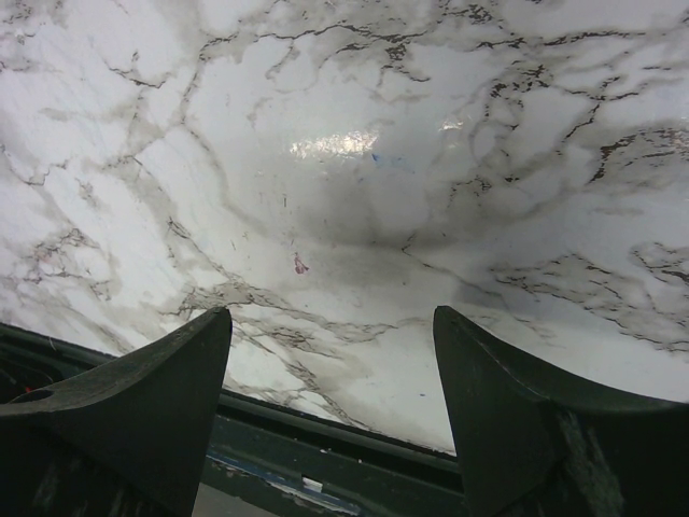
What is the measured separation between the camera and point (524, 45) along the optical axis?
0.344 feet

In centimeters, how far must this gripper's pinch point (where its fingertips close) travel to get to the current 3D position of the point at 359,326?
4.3

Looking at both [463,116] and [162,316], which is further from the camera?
[162,316]

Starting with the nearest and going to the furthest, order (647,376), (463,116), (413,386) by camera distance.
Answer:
(463,116), (647,376), (413,386)

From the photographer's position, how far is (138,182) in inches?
7.86

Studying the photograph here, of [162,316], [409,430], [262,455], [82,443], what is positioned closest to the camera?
[82,443]

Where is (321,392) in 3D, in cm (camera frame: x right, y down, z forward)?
(-1.4, 7.3, 23.3)

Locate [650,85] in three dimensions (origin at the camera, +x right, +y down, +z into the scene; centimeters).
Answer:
(7.2, -4.1, 9.9)

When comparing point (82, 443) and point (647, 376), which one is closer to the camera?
point (82, 443)

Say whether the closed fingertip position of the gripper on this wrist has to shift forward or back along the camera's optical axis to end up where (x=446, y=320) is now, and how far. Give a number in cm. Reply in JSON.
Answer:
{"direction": "back", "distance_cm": 1.9}

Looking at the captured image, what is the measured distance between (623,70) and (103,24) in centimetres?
17.3

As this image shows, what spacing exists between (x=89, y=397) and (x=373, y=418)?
0.17 meters

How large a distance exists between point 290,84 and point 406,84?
4.0 cm

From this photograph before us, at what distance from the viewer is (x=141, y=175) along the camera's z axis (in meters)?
0.20

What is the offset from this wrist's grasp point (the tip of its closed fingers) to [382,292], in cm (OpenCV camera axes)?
(2.0, -0.7, 2.3)

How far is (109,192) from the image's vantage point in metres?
0.21

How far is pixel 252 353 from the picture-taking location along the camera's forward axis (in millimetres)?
241

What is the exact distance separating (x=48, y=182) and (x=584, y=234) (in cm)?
26.3

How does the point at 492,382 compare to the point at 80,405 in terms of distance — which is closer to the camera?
the point at 80,405

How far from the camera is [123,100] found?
174 millimetres

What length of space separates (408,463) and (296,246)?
15.1 cm

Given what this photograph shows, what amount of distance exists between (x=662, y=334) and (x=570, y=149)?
6.8 centimetres

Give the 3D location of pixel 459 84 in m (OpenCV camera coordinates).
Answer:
(0.031, -0.049, 0.116)

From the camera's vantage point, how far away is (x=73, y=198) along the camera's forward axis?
232 millimetres

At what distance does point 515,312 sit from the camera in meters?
0.15

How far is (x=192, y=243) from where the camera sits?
20.8 centimetres

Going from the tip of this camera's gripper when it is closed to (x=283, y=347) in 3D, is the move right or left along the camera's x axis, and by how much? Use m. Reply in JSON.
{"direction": "left", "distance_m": 0.028}
